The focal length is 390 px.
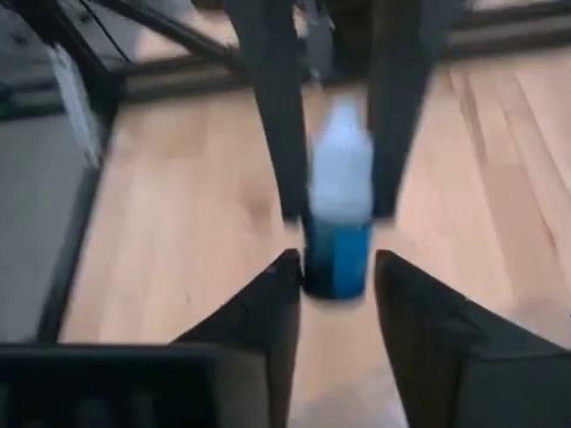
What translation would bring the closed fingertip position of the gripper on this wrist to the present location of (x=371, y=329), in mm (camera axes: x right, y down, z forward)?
(68, 92, 253)

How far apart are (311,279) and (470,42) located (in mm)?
524

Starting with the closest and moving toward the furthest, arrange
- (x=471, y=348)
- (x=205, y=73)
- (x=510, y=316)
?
(x=471, y=348)
(x=510, y=316)
(x=205, y=73)

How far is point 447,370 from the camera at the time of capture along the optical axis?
0.064m

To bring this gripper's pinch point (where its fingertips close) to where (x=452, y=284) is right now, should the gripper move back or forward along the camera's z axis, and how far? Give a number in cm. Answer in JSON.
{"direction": "forward", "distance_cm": 25.8}

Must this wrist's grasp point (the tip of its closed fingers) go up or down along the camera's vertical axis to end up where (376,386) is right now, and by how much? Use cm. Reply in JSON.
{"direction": "down", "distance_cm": 13.6}

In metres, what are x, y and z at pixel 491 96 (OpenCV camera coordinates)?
(0.254, -0.144, 0.460)

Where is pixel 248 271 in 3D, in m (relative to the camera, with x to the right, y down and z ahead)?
(-0.040, 0.062, 0.413)

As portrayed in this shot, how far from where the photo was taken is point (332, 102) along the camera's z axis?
502 mm

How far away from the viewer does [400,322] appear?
8.4 centimetres

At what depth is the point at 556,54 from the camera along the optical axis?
471mm

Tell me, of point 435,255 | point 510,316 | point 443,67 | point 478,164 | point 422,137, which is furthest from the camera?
point 443,67

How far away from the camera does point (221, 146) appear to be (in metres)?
0.502

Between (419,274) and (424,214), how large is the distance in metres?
0.338

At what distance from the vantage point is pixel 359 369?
0.347 metres

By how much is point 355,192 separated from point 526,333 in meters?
0.042

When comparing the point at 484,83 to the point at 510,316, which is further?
the point at 484,83

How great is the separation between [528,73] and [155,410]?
569 millimetres

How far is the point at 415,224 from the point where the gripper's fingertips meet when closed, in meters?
0.319

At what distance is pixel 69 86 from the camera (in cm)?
49.5

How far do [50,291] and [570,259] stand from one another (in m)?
0.553

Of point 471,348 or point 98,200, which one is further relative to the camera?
point 98,200

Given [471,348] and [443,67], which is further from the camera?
[443,67]

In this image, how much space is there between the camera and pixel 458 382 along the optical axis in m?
0.061

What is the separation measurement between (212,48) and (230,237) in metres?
0.243

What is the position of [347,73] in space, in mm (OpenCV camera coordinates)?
(83, -185, 500)

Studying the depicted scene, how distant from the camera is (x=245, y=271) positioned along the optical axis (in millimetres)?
414
